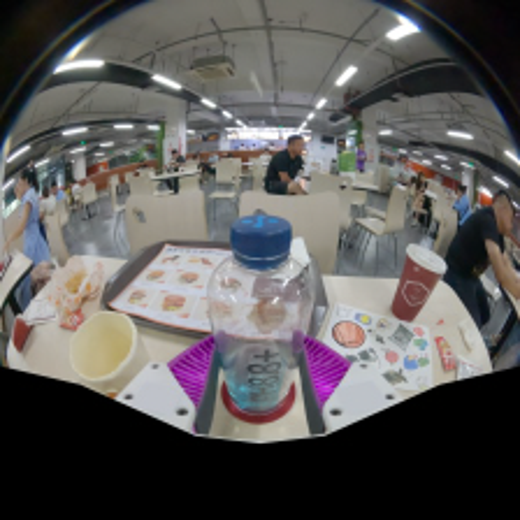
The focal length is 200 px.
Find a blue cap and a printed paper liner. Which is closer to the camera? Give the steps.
Blue cap: pixel (261, 237), depth ≈ 8.2 cm
Printed paper liner: pixel (175, 286), depth ≈ 37.2 cm
Depths: 8.2 < 37.2
Answer: blue cap
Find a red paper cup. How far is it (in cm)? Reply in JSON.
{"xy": [419, 282], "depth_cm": 25.5}
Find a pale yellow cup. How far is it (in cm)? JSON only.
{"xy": [100, 349], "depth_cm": 16.1}
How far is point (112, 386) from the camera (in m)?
0.109
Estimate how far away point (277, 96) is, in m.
4.841
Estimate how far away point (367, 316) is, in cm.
31.7
